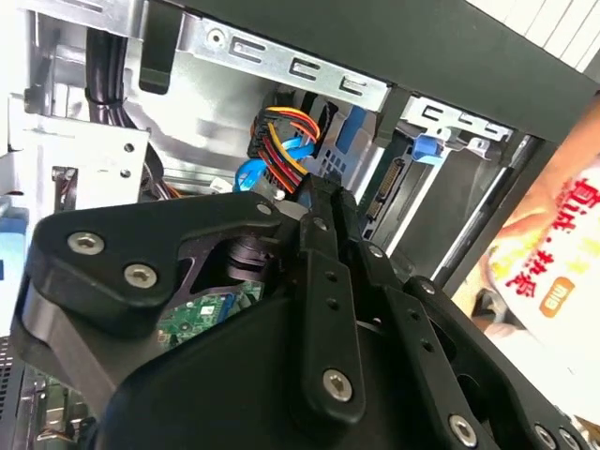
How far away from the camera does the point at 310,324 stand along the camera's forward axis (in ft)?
0.238

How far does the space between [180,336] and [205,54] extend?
0.352 m

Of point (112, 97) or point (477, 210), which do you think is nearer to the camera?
point (112, 97)

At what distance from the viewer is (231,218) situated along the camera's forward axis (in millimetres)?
99

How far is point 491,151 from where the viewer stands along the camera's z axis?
21.1 cm

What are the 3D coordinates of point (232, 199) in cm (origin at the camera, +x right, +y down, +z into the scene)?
(-1.9, -0.7, 10.8)

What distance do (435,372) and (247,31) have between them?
109mm

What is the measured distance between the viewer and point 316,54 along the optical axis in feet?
0.423

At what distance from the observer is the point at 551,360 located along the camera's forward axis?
668 mm

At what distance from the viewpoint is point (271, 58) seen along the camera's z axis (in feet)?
0.406

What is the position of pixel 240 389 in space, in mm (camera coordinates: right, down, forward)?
(-10, 28, 62)

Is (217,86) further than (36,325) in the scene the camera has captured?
Yes

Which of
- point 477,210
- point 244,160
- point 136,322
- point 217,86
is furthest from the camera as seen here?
point 244,160

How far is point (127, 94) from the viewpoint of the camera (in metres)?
0.265

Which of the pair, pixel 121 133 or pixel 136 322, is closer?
pixel 136 322

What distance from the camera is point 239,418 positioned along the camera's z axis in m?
0.058

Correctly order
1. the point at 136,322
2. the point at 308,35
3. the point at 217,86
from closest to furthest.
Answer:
the point at 136,322, the point at 308,35, the point at 217,86

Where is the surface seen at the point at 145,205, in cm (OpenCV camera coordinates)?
(-3.6, -0.4, 8.7)

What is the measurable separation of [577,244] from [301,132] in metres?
0.648

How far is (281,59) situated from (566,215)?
29.00 inches

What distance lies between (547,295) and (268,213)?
0.753 m

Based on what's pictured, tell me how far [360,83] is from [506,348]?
0.761 m

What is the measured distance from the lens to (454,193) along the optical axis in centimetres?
25.6
